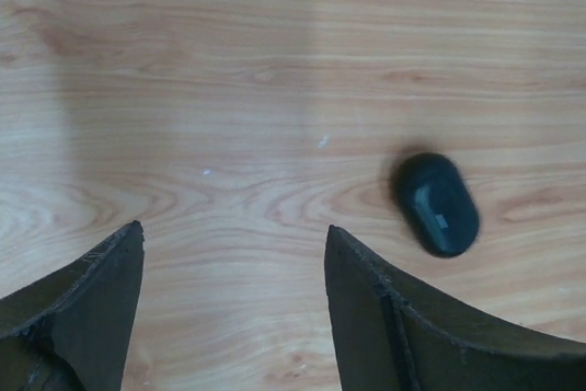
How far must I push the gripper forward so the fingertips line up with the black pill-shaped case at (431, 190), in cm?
Still 7.3 centimeters.
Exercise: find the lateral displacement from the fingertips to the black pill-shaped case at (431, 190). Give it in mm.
Maybe 103 millimeters right.
